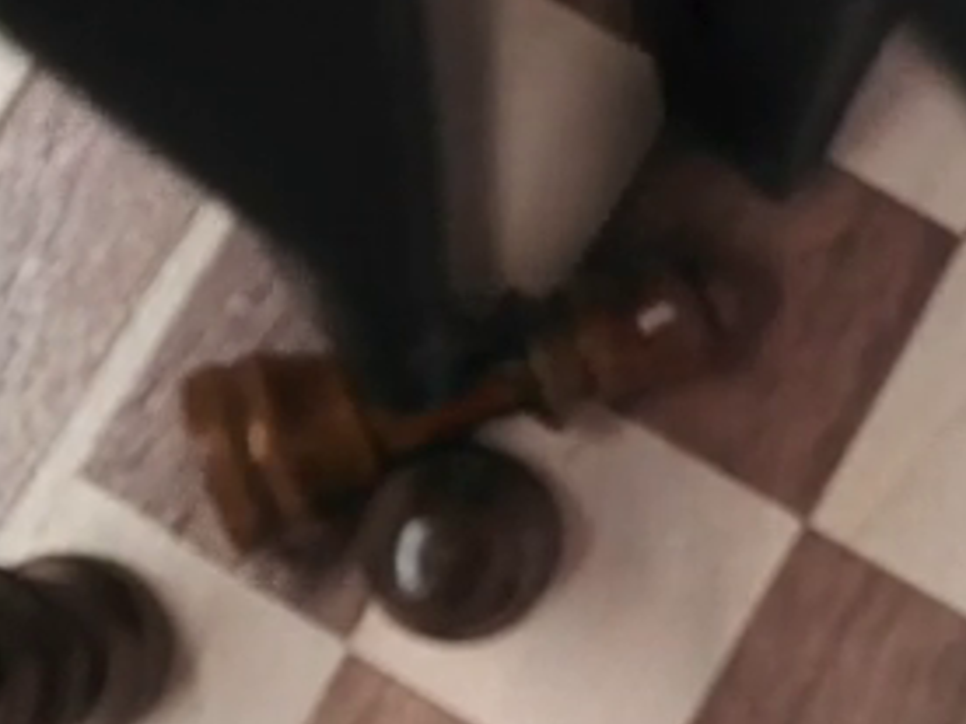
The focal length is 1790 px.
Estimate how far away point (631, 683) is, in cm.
15.6
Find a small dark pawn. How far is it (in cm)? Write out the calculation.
Pixel: (463, 540)
Opposite edges: (390, 613), (531, 472)
Apparent size = sqrt((531 - 390)**2 + (613 - 472)**2) = 199 px
Actual size ~ 1.6 cm
Distance from the camera = focal length * actual size / apparent size = 1790 * 1.6 / 199 = 14.4 cm
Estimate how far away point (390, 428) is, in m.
0.149
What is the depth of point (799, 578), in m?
0.158
